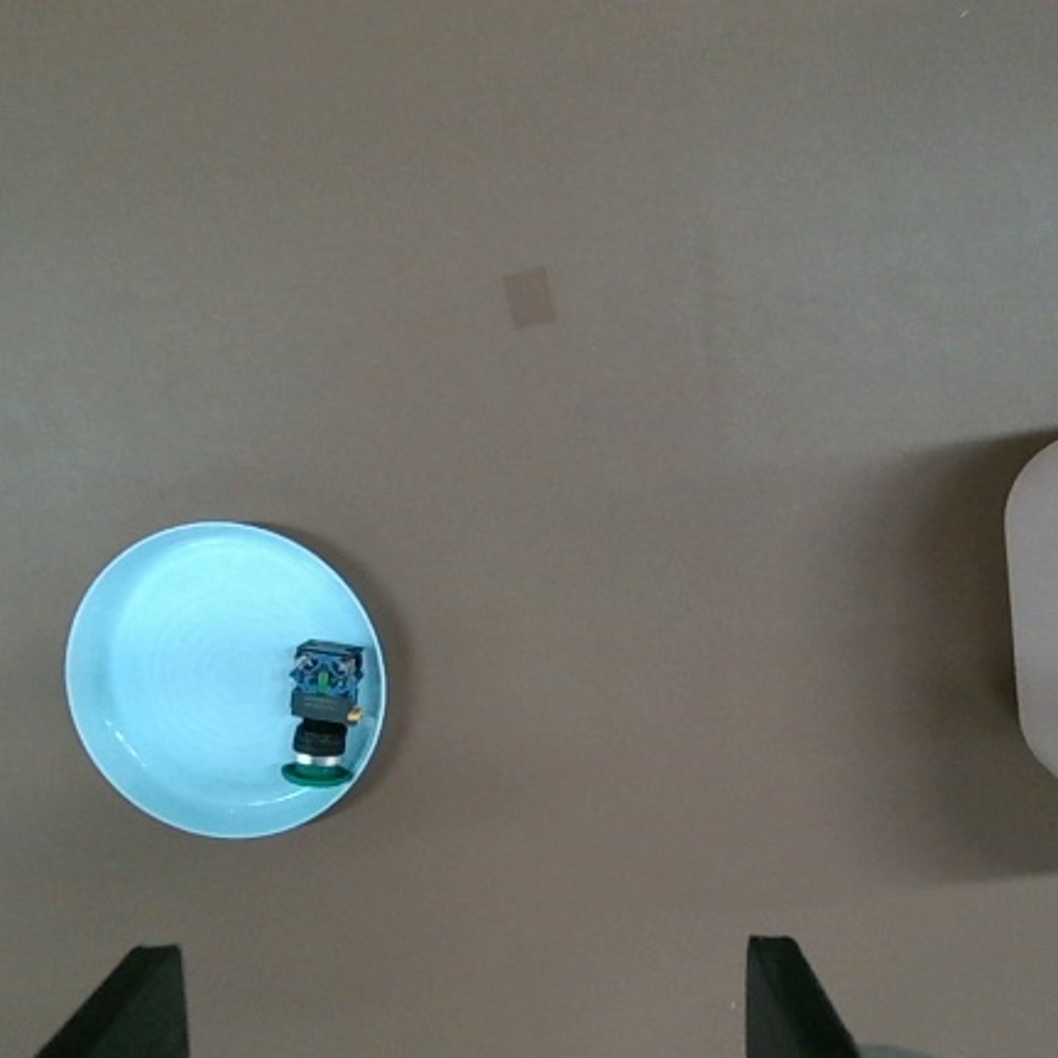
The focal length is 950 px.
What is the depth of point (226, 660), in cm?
55.0
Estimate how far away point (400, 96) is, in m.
0.500
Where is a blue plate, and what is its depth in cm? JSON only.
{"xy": [189, 630], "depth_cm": 54.8}
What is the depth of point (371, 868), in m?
0.569
